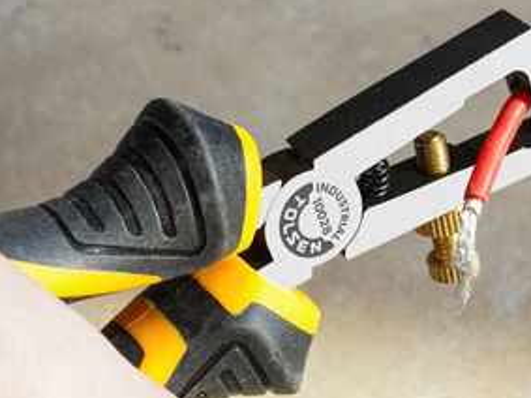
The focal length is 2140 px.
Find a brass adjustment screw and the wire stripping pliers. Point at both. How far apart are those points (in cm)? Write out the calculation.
Brass adjustment screw: at (441, 224), depth ≈ 43.8 cm
Wire stripping pliers: at (271, 209), depth ≈ 42.6 cm
Difference in the image plane ≈ 3.5 cm
Depth difference = 43.8 - 42.6 = 1.2 cm
Distance = sqrt(difference in the image plane^2 + depth difference^2) = sqrt(3.5^2 + 1.2^2) = 3.7 cm
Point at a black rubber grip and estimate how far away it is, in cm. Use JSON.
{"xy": [139, 205], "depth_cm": 40.3}
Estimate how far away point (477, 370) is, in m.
0.53
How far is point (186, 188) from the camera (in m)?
0.41
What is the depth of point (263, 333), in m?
0.43
